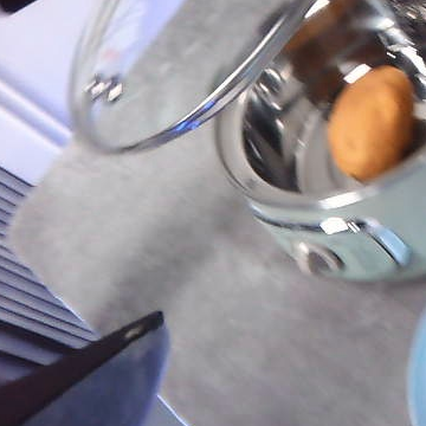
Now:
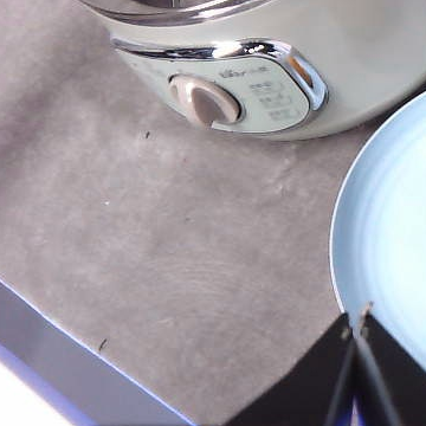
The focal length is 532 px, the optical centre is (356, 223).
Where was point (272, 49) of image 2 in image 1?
[367, 226]
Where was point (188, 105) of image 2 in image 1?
[304, 260]
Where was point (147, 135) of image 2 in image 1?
[266, 266]
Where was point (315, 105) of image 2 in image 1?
[398, 261]
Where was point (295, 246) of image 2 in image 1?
[379, 371]
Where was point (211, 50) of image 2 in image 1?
[323, 226]
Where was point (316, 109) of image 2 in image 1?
[398, 263]
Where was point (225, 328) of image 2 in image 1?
out of view
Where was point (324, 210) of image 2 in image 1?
[405, 340]
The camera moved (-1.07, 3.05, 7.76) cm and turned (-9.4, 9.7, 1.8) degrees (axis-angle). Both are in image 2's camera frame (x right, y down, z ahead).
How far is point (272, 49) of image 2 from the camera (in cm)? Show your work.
Same point in image 1: (367, 226)
Lens distortion: small
Without the rotation = (367, 226) rotated by (9.4, -9.7, -1.8) degrees = (274, 138)
Parallax in y = 138 - 49 = 89 px
Pixels from centre = 138 - 223 = -85 px
Depth = (focal length × move down - pixels from centre × move ahead) / parallax = (532 × 3.05 - (-85) × 7.76) / 89 = (1622.6 - (-659.6)) / 89 = 2282.2 / 89 = 25.6 cm
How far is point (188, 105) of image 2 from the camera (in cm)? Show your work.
Same point in image 1: (304, 260)
Lens distortion: small
Without the rotation = (304, 260) rotated by (9.4, -9.7, -1.8) degrees = (210, 175)
Parallax in y = 175 - 105 = 70 px
Pixels from centre = 175 - 223 = -48 px
Depth = (focal length × move down - pixels from centre × move ahead) / parallax = (532 × 3.05 - (-48) × 7.76) / 70 = (1622.6 - (-372.48)) / 70 = 1995.08 / 70 = 28.5 cm
